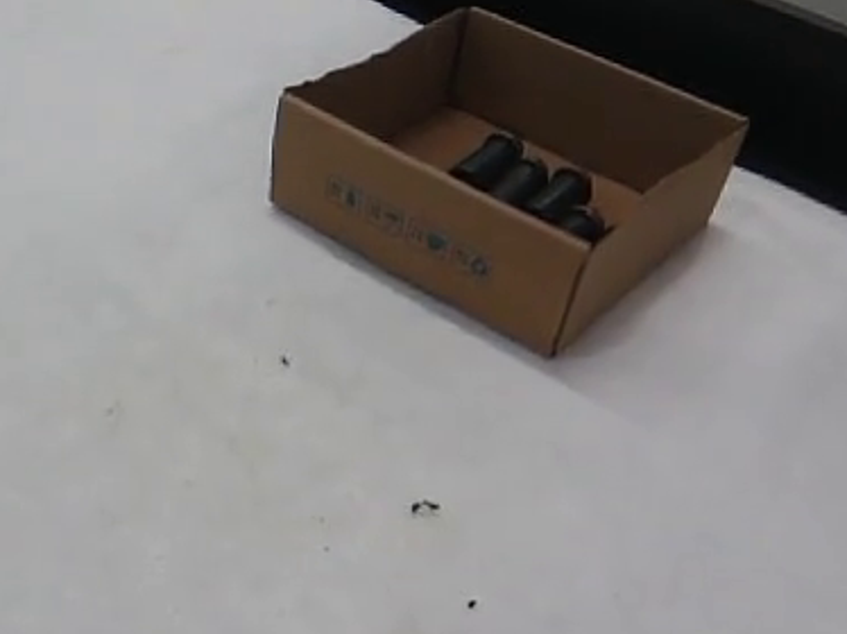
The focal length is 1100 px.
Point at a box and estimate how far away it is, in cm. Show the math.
Location: (415, 218)
Edges: (290, 89), (679, 251)
Size in the image = √((679 − 290)² + (251 − 89)²) = 421 px
True size ≈ 18.7 cm
Depth = focal length × true size ÷ size in the image = 1100 × 18.7 ÷ 421 = 48.9 cm
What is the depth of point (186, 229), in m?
0.48
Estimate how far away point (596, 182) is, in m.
0.54
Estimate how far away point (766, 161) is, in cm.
59.8
